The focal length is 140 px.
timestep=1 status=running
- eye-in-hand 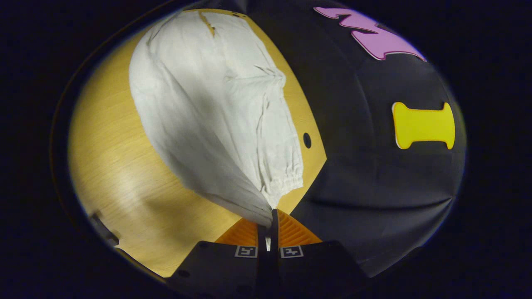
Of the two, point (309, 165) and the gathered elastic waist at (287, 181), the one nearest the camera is the gathered elastic waist at (287, 181).
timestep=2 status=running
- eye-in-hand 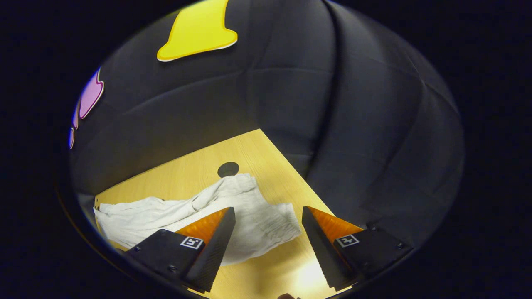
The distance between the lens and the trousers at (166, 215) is 15 cm.
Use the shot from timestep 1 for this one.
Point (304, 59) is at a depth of 39 cm.
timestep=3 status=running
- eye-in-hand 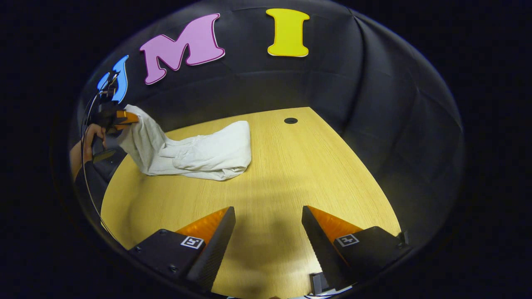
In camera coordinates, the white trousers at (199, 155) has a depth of 37 cm.
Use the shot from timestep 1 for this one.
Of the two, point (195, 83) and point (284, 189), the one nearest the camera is point (195, 83).
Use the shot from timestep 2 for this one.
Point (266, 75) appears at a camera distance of 29 cm.
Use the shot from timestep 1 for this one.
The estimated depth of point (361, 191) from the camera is 49 cm.
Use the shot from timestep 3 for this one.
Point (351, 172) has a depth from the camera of 30 cm.
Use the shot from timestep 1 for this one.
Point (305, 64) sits 40 cm from the camera.
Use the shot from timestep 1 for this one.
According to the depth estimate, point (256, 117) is 25 cm from the camera.
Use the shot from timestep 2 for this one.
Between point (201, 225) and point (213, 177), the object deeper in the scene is point (213, 177).
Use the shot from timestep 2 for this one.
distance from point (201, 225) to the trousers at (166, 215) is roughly 14 cm
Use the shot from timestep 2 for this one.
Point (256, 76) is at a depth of 29 cm.
